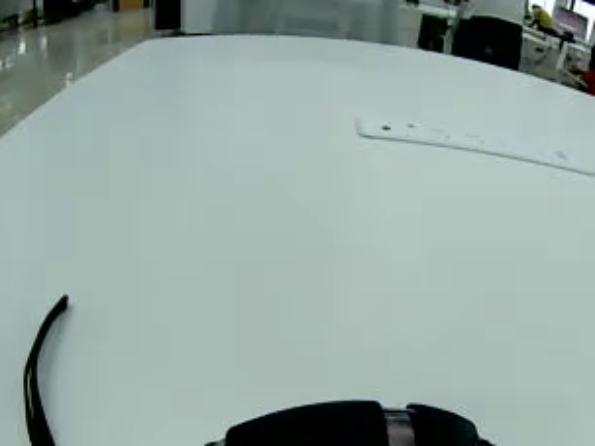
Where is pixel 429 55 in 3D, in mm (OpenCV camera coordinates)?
(278, -386, 856)

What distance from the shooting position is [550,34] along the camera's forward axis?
3.491 m

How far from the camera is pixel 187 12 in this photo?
4376mm

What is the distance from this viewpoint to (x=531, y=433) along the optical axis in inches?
6.07

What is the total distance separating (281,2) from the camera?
3.296 feet

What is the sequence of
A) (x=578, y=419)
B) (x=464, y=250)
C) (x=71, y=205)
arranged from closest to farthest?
(x=578, y=419) → (x=464, y=250) → (x=71, y=205)

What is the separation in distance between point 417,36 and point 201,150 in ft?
13.919

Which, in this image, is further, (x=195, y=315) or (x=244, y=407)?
(x=195, y=315)

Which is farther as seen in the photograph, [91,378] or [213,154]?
[213,154]

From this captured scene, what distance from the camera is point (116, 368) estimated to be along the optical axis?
0.601 feet

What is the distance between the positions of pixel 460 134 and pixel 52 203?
0.424m

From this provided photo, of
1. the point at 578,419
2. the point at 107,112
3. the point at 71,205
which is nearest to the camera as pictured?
the point at 578,419

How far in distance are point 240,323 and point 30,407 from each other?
120 millimetres

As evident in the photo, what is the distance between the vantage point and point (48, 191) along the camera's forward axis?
0.320 m

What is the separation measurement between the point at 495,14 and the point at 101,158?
342.4 centimetres

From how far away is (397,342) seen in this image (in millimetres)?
201

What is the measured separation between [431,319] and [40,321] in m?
0.225

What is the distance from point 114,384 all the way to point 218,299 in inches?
2.91

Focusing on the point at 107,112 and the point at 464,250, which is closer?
the point at 464,250

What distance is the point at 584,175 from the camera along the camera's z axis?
41.0 cm

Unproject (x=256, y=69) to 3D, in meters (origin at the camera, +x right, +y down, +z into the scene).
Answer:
(-0.070, -0.239, 0.621)

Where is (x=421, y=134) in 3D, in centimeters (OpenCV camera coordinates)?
(13.2, -10.0, 43.7)

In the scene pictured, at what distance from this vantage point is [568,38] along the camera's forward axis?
11.143ft
